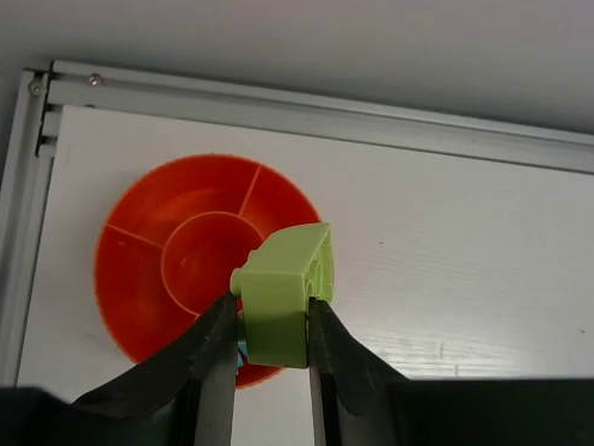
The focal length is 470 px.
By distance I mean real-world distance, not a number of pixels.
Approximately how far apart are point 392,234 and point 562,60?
0.20m

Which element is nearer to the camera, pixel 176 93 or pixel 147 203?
pixel 147 203

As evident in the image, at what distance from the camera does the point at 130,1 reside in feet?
1.16

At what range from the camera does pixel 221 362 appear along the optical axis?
10.7 centimetres

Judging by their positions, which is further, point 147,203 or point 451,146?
point 451,146

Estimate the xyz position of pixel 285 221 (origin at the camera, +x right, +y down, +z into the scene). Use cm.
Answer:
(-0.9, -0.1, 34.3)

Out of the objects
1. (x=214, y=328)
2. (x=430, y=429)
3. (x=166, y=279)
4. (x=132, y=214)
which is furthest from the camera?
(x=132, y=214)

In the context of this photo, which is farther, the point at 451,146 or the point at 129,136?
the point at 451,146

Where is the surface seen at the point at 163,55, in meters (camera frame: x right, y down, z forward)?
(-0.117, -0.146, 0.417)

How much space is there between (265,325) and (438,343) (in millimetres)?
299

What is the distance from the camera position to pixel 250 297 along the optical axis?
13.7cm

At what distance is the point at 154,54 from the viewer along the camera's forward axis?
41.6 centimetres

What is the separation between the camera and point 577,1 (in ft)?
1.06

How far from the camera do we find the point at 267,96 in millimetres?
432

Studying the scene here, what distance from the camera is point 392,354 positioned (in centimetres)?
38.9

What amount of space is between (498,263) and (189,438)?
39.9 cm

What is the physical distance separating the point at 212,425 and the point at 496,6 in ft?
1.14

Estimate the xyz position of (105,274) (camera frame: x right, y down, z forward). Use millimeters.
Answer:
(-117, 31, 283)

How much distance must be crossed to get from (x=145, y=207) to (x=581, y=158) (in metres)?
0.42

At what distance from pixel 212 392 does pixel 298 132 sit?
351 millimetres

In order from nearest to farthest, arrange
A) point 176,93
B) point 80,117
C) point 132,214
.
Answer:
point 132,214 → point 80,117 → point 176,93

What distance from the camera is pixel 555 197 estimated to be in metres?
0.44

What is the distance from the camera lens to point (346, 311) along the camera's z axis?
39.1 cm
